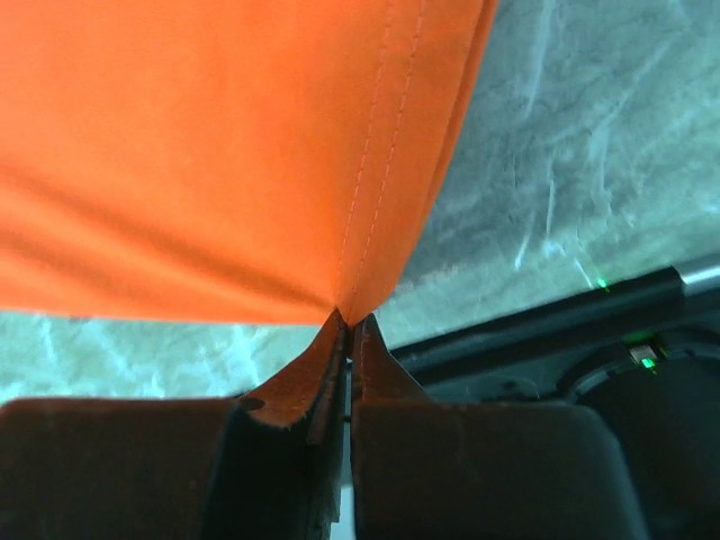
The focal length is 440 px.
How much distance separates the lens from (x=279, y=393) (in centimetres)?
8.0

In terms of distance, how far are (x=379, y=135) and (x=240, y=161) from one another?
0.117 feet

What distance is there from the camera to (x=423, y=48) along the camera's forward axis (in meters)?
0.095

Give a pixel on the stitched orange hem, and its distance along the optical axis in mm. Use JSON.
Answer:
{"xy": [380, 169], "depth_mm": 114}

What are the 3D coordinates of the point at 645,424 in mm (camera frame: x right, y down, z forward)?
(93, 53, 148)

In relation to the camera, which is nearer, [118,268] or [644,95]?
[644,95]

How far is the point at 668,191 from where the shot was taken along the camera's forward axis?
0.129m

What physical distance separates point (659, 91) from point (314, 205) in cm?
9.1

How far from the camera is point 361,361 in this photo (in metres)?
0.098

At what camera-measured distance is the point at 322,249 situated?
131 mm

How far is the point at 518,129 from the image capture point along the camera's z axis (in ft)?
0.368

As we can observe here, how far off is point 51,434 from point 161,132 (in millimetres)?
89

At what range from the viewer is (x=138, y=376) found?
7.21 inches

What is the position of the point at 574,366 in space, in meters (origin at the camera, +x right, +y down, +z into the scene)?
(0.082, 0.039, 0.175)

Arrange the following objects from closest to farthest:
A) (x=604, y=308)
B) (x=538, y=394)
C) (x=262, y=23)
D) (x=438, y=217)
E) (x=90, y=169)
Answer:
(x=262, y=23), (x=90, y=169), (x=438, y=217), (x=604, y=308), (x=538, y=394)

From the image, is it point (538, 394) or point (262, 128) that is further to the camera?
point (538, 394)

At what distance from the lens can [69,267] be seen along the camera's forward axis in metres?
0.132

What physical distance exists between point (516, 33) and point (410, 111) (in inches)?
1.11
